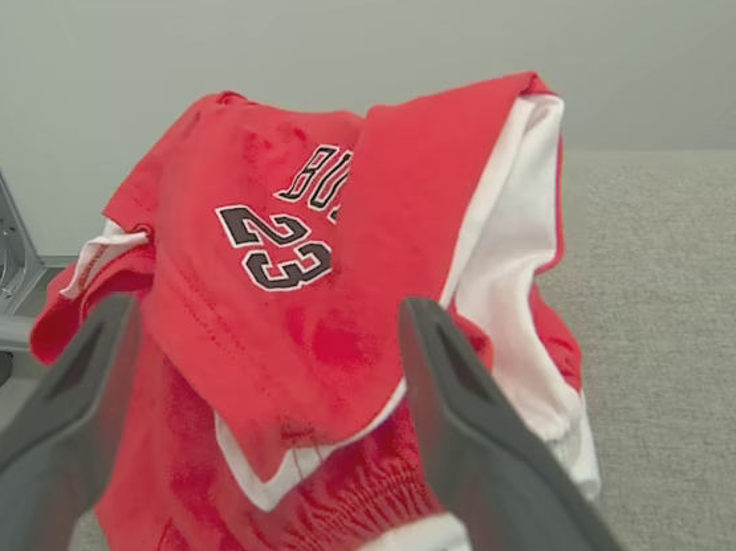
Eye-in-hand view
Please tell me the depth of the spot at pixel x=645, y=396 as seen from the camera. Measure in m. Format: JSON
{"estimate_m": 0.26}

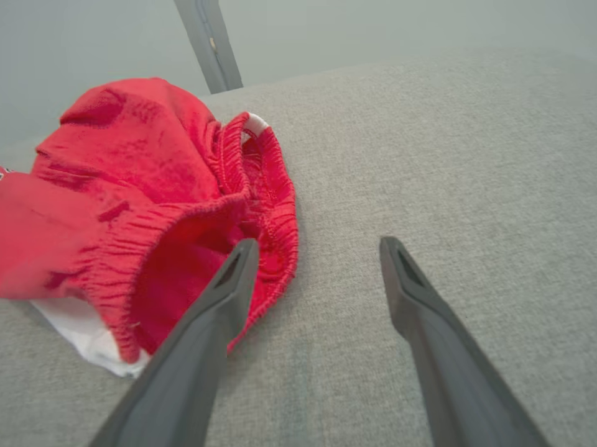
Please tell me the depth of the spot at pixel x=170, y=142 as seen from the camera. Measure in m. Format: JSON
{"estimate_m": 0.20}

